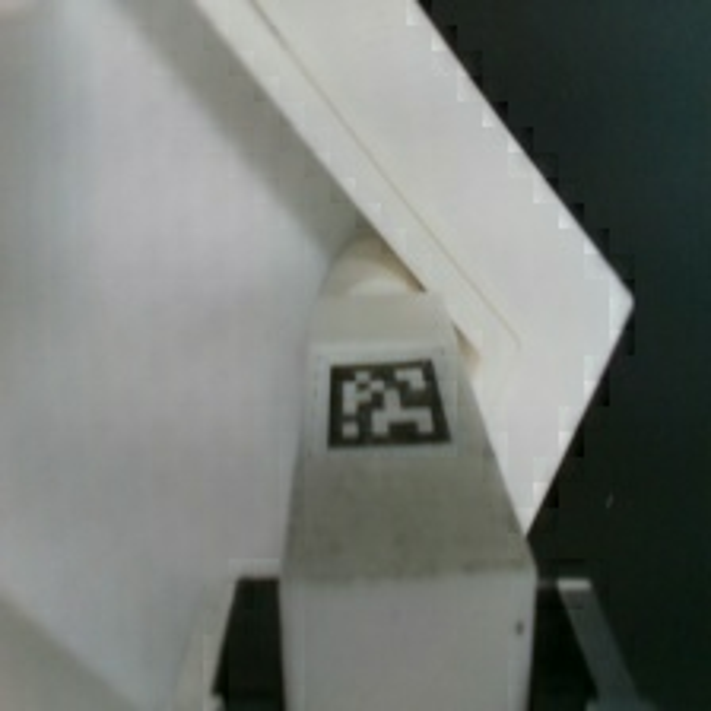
By my estimate, the surface at (x=652, y=449) is 16cm from the camera.
The range from the camera to the surface at (x=591, y=33) is 14cm.
A straight line from the surface at (x=61, y=236) to the surface at (x=439, y=271) would be 11cm long.
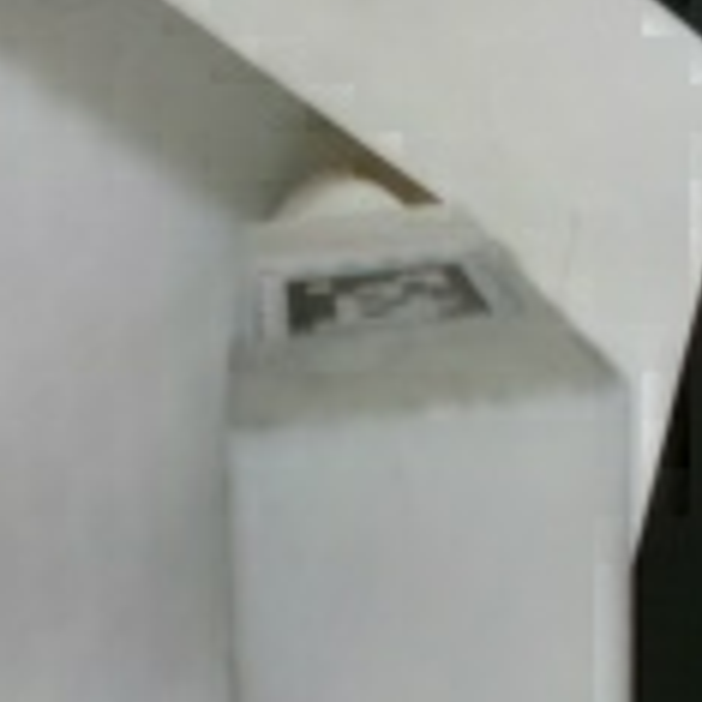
By my estimate, the surface at (x=3, y=501) is 16cm from the camera.
The range from the camera to the surface at (x=9, y=315) is 16cm.
A straight line from the surface at (x=651, y=393) to the surface at (x=147, y=21) would be 9cm long.
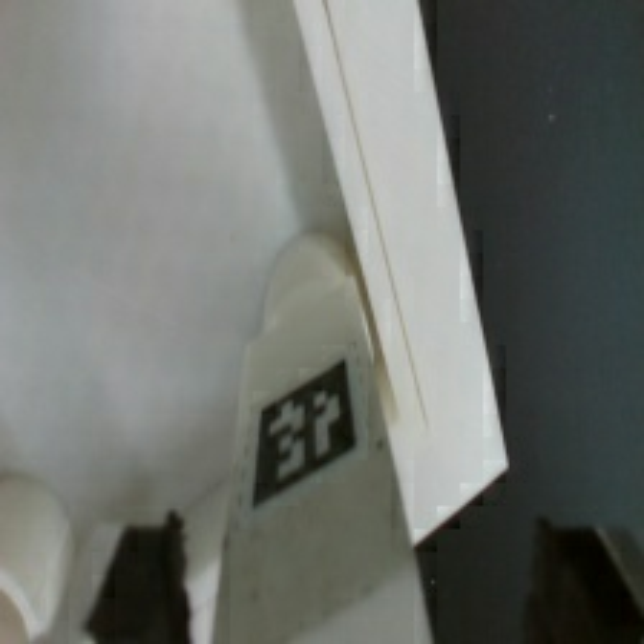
By my estimate, the surface at (x=311, y=567) is 7cm from the camera.
The range from the camera to the surface at (x=533, y=30) is 15cm.
A straight line from the surface at (x=323, y=464) to the surface at (x=458, y=435) would be 7cm long.
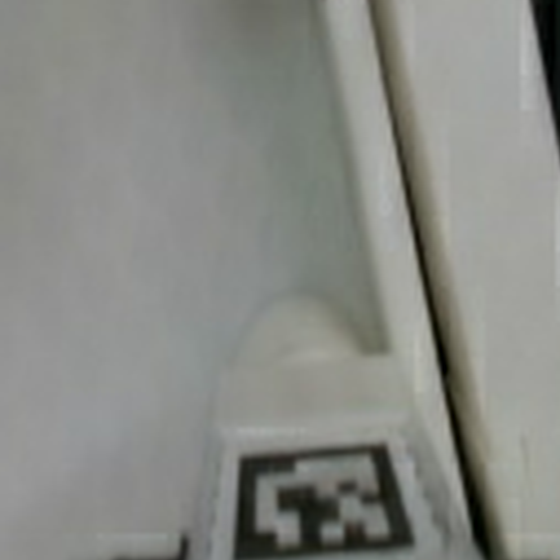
By my estimate, the surface at (x=438, y=249) is 11cm from the camera.
The range from the camera to the surface at (x=412, y=156) is 11cm.
A straight line from the surface at (x=425, y=108) to the surface at (x=531, y=257) would be 2cm long.
